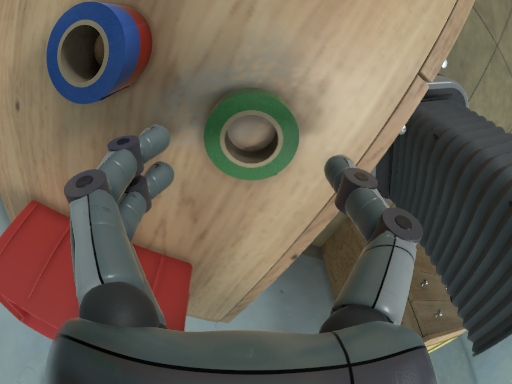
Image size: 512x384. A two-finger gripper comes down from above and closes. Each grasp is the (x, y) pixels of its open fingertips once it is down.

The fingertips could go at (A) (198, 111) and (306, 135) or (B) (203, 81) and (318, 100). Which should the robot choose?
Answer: A

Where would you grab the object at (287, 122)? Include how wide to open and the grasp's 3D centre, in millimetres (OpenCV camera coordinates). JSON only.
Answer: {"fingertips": [[191, 134], [310, 132]], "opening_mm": 85, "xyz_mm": [-3, -42, 157]}

